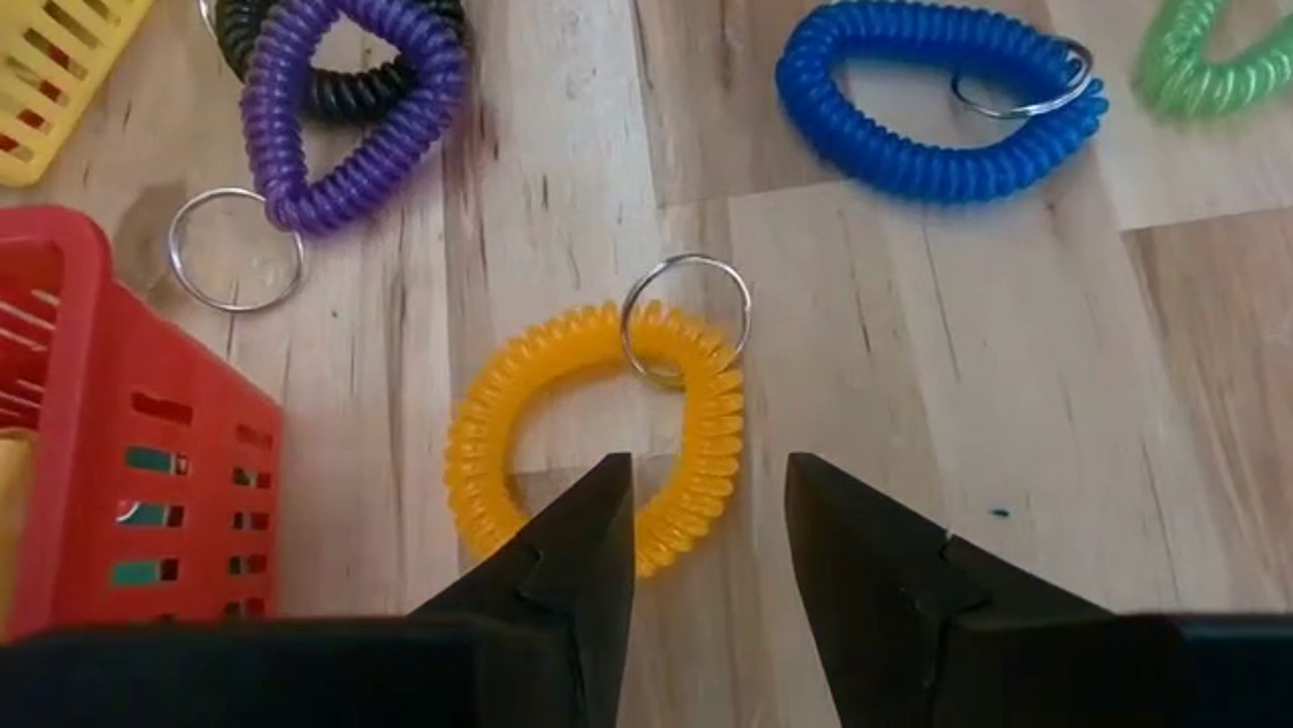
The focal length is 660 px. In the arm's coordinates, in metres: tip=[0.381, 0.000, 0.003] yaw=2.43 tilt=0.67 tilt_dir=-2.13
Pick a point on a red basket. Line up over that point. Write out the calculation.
Red basket: at (150, 512)
Spot straight below the gripper: (723, 480)
Gap right in the picture ≈ -0.074 m
Gap up in the picture ≈ -0.008 m
Picture right, in the arm's axes = (cos(yaw), sin(yaw)) = (cos(2.43), sin(2.43)) = (-0.757, 0.653)
Picture up, in the arm's axes = (-sin(yaw), cos(yaw)) = (-0.653, -0.757)
Move = gap right * picture right + gap up * picture up = -0.074 * (-0.757, 0.653) + (-0.008) * (-0.653, -0.757) = (0.061, -0.042) m
Target = tip + move = (0.381, 0.000) + (0.061, -0.042) = (0.442, -0.042) m
Distance to move = sqrt(0.061^2 + (-0.042)^2) = 0.074 m
Lined up before moving (within 0.02 m)? 0.074 >= 0.02, so no
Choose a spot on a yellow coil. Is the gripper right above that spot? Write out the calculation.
Yellow coil: at (562, 346)
Spot straight below the gripper: (723, 480)
Gap right in the picture ≈ -0.030 m
Gap up in the picture ≈ 0.026 m
Picture right, in the arm's axes = (cos(yaw), sin(yaw)) = (cos(2.43), sin(2.43)) = (-0.757, 0.653)
Picture up, in the arm's axes = (-sin(yaw), cos(yaw)) = (-0.653, -0.757)
Move = gap right * picture right + gap up * picture up = -0.030 * (-0.757, 0.653) + 0.026 * (-0.653, -0.757) = (0.006, -0.039) m
Target = tip + move = (0.381, 0.000) + (0.006, -0.039) = (0.387, -0.039) m
Distance to move = sqrt(0.006^2 + (-0.039)^2) = 0.039 m
Lined up (within 0.02 m)? 0.039 >= 0.02, so no
